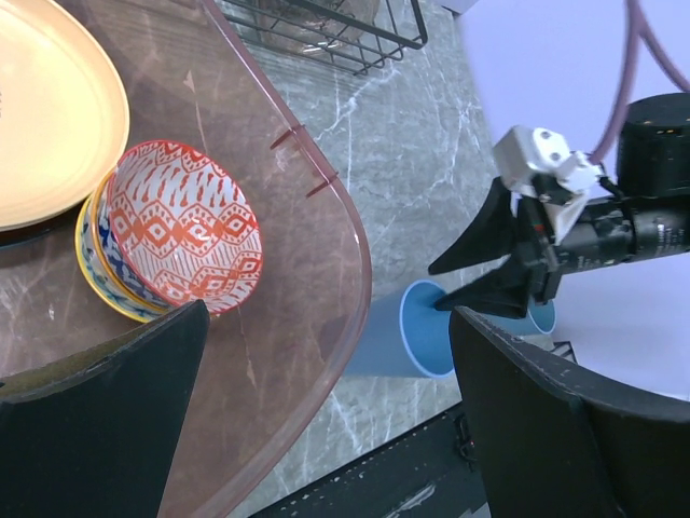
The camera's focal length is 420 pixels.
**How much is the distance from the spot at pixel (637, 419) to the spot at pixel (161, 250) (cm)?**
Approx. 29.8 centimetres.

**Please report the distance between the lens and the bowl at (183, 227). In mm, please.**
Approx. 316 millimetres.

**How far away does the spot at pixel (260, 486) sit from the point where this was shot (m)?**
Approx. 0.372 metres.

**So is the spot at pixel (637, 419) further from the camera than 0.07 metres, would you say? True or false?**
False.

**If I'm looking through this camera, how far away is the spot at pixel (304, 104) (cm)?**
Approx. 52.7 centimetres.

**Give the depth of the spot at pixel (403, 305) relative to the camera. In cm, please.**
Approx. 39.0 centimetres.

